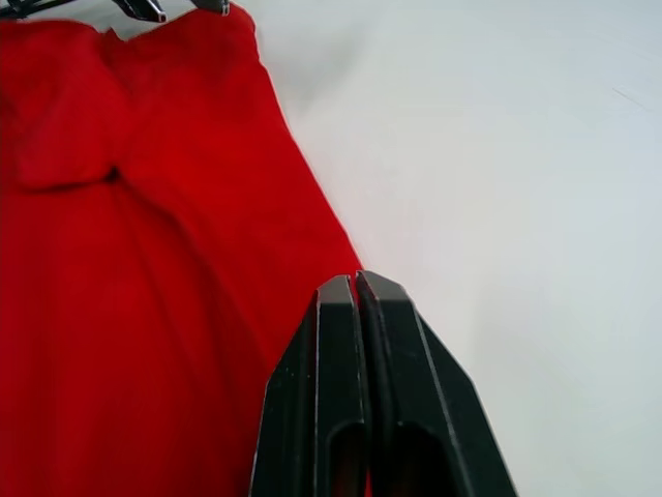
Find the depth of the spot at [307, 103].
26 cm
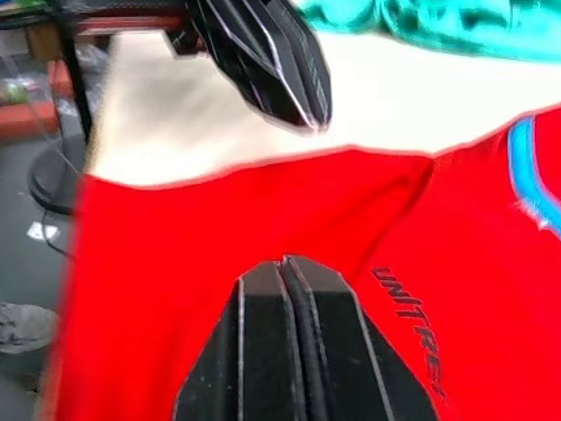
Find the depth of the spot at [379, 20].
39 cm
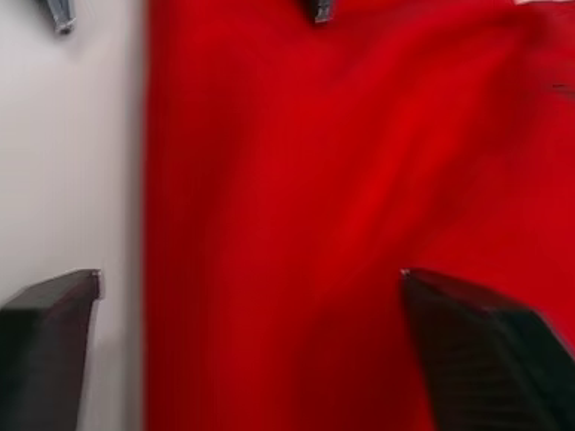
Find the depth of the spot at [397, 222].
14 cm
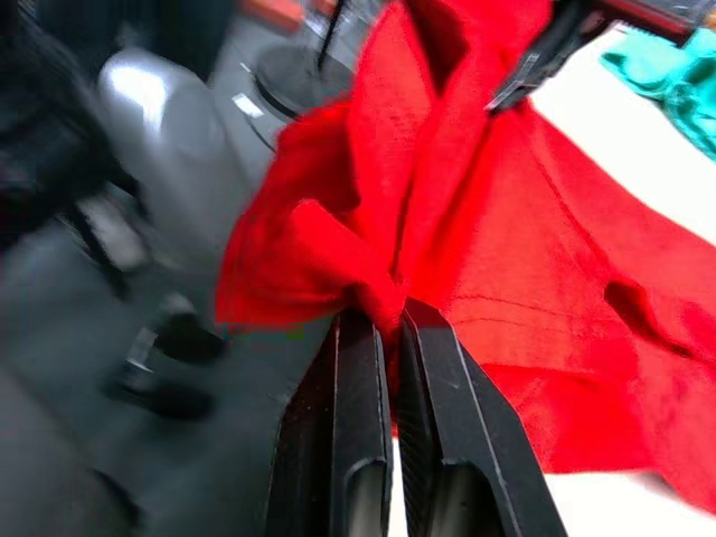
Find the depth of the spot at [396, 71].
10 cm
